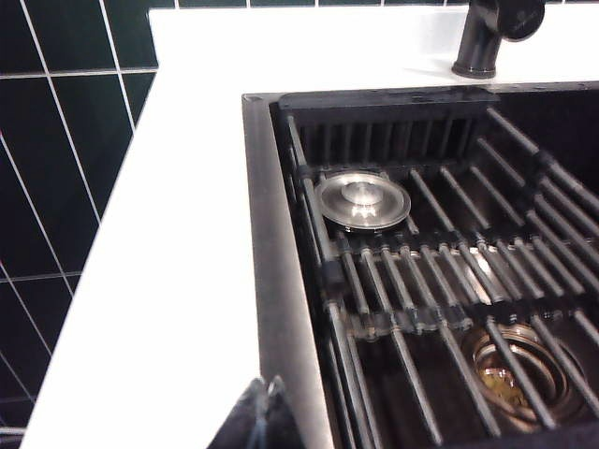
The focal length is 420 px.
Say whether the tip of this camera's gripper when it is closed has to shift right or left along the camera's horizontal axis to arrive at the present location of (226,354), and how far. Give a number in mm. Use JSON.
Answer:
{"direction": "left", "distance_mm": 25}

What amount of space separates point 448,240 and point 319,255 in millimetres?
150

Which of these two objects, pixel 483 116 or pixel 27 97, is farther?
pixel 27 97

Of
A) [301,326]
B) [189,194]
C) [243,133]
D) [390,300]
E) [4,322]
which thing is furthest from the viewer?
[4,322]

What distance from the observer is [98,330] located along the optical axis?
0.627ft

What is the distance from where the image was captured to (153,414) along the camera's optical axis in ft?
0.52

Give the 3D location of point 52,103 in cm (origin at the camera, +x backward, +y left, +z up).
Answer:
(-49.9, 29.8, 14.3)

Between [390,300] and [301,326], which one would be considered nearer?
[301,326]

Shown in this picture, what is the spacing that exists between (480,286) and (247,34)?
0.37 metres

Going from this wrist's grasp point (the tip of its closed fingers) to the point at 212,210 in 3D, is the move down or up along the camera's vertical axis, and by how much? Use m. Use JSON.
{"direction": "up", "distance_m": 0.047}

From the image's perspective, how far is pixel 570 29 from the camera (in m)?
0.54

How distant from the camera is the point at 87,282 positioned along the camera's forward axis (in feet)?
0.70

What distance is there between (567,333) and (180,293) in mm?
255

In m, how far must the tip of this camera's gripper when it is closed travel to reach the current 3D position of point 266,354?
0.09

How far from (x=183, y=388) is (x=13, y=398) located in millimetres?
825

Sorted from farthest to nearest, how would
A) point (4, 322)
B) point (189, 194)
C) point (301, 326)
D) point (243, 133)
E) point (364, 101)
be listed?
point (4, 322) > point (364, 101) > point (243, 133) > point (189, 194) > point (301, 326)

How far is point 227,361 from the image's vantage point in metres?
0.18

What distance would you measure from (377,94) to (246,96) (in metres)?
0.13

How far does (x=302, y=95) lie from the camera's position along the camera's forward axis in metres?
0.40

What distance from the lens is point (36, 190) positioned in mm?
557

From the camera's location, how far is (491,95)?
0.41 metres

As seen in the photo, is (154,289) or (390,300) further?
(390,300)

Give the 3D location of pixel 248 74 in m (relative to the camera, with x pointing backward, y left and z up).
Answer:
(-0.478, 0.066, 0.170)

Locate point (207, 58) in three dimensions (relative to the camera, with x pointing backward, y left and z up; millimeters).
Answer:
(-492, 116, 193)

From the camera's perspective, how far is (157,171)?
0.986 feet

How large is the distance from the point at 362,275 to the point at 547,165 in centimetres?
16.8

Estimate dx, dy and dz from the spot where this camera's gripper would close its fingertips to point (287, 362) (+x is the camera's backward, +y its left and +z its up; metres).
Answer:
(-0.079, -0.001, -0.018)
